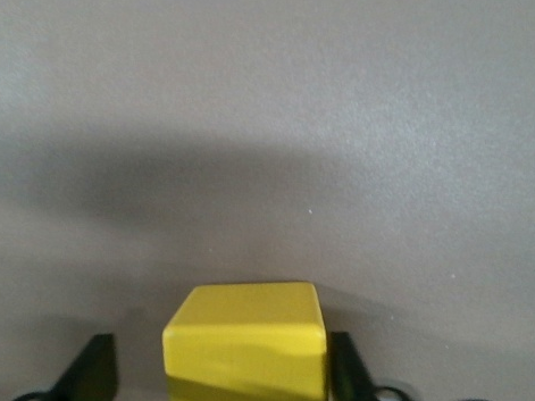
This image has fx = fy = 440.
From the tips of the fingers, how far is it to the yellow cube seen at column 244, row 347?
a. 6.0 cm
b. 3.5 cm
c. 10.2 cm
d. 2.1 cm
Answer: b. 3.5 cm
